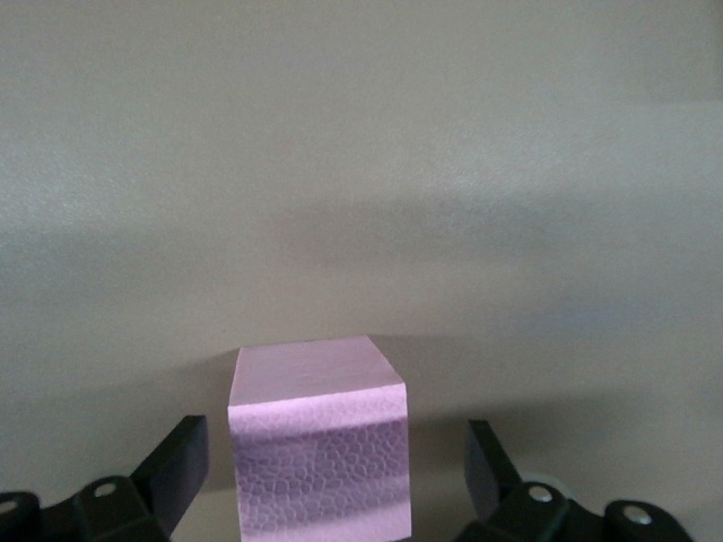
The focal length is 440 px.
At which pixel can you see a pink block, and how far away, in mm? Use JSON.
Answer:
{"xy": [319, 446], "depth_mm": 137}

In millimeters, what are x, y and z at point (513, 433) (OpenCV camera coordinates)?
(77, 82, 226)

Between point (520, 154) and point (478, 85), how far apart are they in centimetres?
3.9

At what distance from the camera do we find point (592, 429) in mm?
236

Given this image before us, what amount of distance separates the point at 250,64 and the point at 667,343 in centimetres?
25.7

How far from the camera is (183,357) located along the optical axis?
0.622 feet

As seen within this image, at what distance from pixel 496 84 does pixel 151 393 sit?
0.690 ft

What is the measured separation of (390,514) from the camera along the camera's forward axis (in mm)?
144

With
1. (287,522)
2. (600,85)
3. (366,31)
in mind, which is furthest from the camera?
(600,85)

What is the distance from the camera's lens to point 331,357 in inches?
6.94

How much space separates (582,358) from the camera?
231mm

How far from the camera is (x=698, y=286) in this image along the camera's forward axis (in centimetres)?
24.2

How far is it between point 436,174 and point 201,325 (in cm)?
12.7

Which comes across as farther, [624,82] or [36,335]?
[624,82]

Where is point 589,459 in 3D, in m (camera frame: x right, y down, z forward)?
(0.123, 0.100, 0.237)

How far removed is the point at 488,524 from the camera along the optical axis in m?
0.087

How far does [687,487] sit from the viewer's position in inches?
9.93

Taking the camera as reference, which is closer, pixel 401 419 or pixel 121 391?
pixel 401 419
